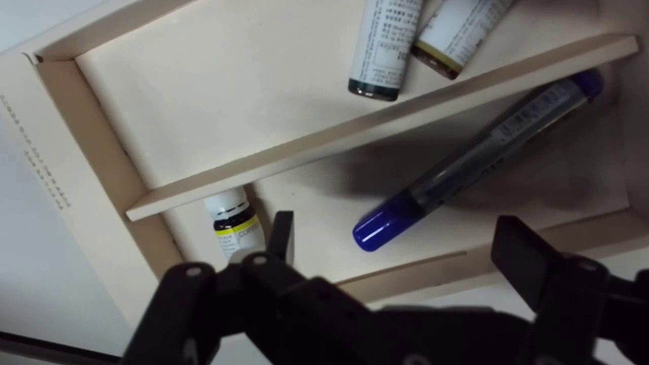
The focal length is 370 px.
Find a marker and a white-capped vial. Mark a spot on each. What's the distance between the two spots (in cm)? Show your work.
Marker: at (483, 154), depth ≈ 16.7 cm
White-capped vial: at (235, 223), depth ≈ 19.5 cm
Difference in the image plane ≈ 12.3 cm
Depth difference = 19.5 - 16.7 = 2.8 cm
Total distance = √(difference in the image plane² + depth difference²) = √(12.3² + 2.8²) = 12.6 cm
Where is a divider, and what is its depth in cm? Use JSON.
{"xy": [381, 123], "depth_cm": 16.5}
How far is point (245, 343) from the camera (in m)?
0.250
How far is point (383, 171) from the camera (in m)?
0.195
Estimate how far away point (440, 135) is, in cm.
18.5
